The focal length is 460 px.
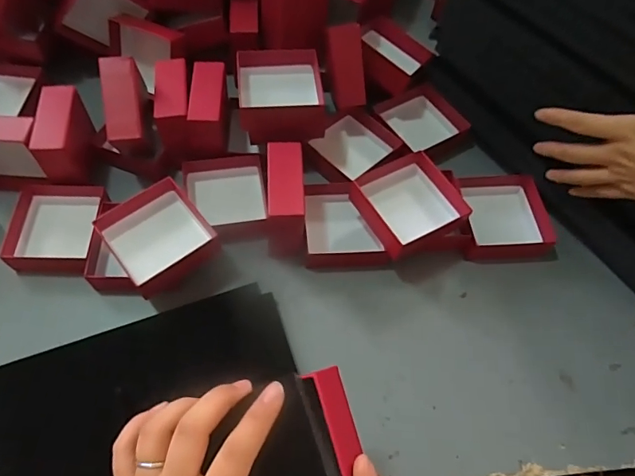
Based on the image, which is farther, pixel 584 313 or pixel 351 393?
pixel 584 313

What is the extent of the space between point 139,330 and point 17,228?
189mm

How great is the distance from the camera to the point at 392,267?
498 mm

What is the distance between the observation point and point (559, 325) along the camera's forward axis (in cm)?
48.4

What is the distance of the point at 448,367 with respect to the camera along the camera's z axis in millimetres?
458

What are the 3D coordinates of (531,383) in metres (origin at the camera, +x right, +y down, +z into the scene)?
(0.207, 0.141, 0.459)

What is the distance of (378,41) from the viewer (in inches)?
24.60

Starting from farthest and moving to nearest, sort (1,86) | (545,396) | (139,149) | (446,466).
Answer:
(1,86)
(139,149)
(545,396)
(446,466)

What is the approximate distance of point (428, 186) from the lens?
1.656ft

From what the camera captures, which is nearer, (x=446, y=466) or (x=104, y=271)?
(x=446, y=466)

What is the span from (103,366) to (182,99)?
10.92 inches

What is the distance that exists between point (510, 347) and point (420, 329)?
91 mm

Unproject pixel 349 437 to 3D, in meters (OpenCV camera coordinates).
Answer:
(0.018, 0.118, 0.271)

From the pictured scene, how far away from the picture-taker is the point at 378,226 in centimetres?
46.4

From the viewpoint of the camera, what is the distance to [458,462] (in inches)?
16.27

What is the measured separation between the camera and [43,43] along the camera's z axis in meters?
0.539

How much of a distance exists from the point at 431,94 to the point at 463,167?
0.103 metres

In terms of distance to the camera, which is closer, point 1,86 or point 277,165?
point 277,165

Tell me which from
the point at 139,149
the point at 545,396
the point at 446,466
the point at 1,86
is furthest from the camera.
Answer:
the point at 1,86

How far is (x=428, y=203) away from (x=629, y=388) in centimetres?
25.7

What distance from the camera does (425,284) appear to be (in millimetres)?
495

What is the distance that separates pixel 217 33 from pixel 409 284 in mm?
373

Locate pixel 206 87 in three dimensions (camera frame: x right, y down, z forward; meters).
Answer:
(-0.121, -0.164, 0.489)
